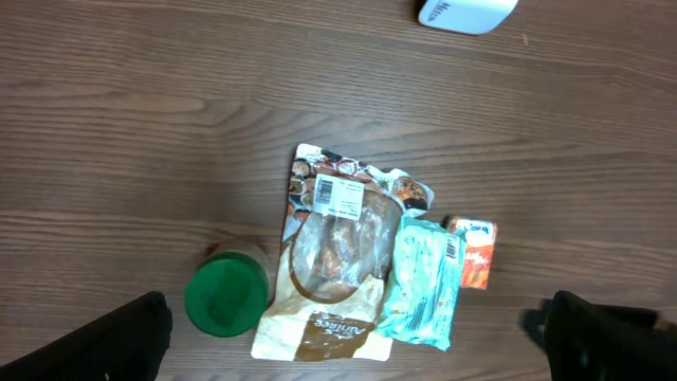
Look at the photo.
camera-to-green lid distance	11 inches
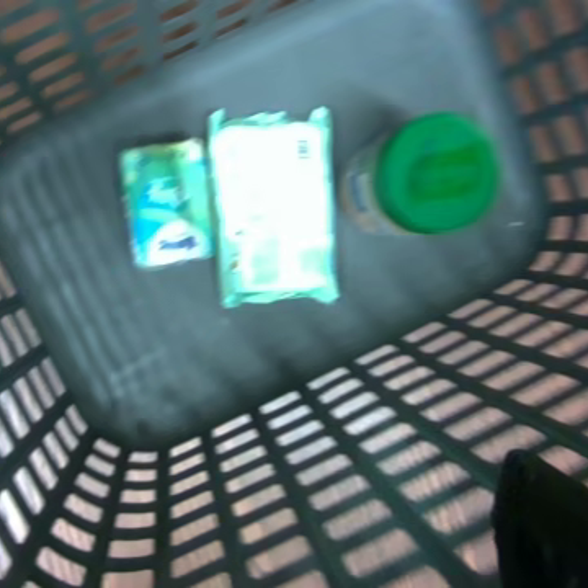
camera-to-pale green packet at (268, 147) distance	13 inches
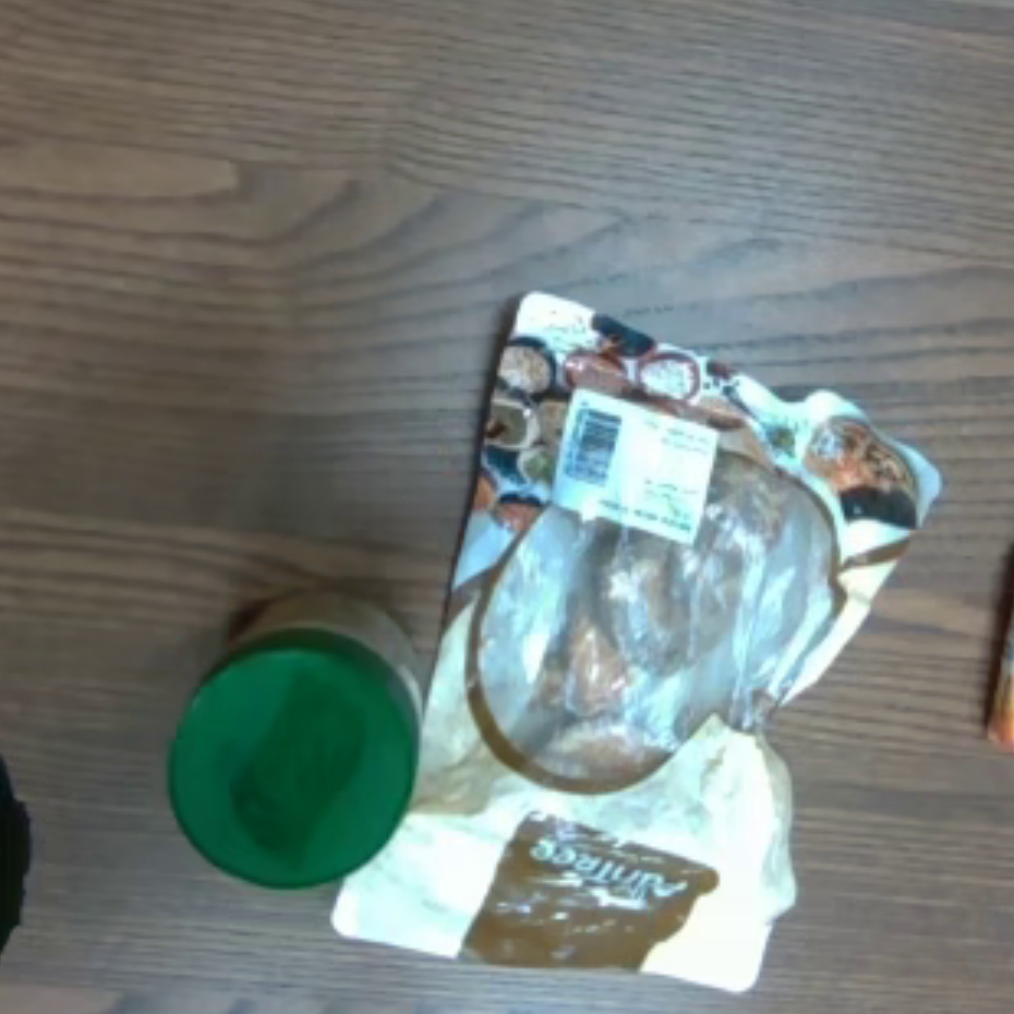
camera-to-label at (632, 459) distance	13 inches
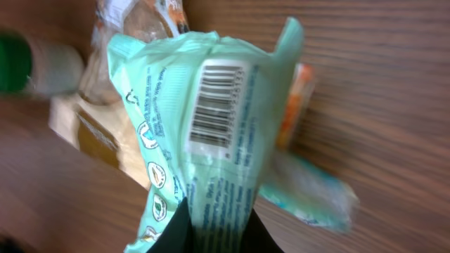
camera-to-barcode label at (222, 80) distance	3 inches
